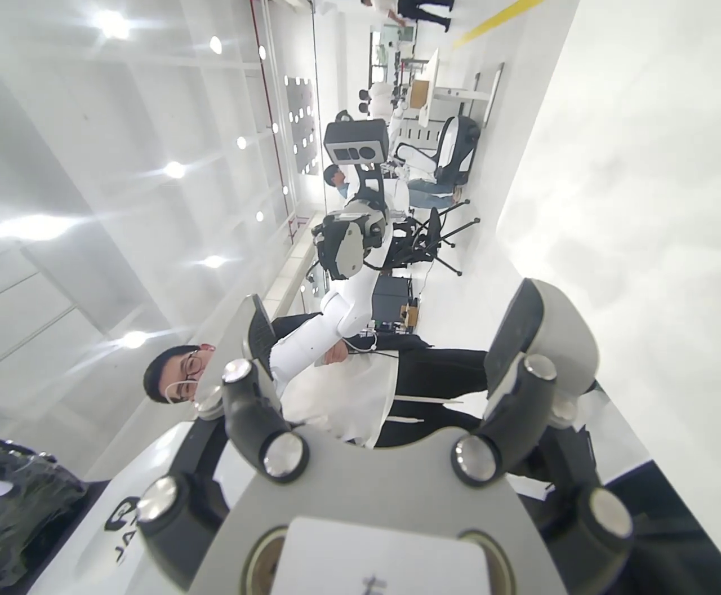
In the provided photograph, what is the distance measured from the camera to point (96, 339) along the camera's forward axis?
2.90m

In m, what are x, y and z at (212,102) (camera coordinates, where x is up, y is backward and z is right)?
(2.819, -4.044, -2.738)

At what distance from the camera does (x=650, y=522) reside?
0.47 meters

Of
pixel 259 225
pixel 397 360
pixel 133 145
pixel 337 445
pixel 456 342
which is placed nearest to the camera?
pixel 337 445

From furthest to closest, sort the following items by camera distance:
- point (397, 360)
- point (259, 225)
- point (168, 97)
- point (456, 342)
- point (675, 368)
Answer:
point (259, 225)
point (168, 97)
point (456, 342)
point (397, 360)
point (675, 368)

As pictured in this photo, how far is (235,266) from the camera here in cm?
474.4

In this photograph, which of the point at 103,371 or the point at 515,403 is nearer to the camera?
the point at 515,403

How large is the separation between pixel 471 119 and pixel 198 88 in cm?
412.0

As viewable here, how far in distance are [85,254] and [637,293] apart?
437.9cm

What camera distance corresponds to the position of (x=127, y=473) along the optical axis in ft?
1.19

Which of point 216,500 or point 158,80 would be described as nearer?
point 216,500

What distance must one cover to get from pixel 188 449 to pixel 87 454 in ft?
15.54

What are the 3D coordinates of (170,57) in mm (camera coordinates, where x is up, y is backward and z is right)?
(3008, -3415, -2885)

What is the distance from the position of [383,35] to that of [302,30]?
5.264 ft

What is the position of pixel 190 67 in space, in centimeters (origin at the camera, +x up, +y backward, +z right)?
(308.0, -368.3, -281.6)

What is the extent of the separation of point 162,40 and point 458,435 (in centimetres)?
539.3

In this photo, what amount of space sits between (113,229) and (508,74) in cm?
447.4

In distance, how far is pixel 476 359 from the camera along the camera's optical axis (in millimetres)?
923

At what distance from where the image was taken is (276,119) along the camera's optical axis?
541.0 centimetres

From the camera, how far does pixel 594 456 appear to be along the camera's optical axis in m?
0.63

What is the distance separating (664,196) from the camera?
9.43 inches

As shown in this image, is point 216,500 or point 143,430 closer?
point 216,500

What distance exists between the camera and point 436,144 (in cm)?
325.0
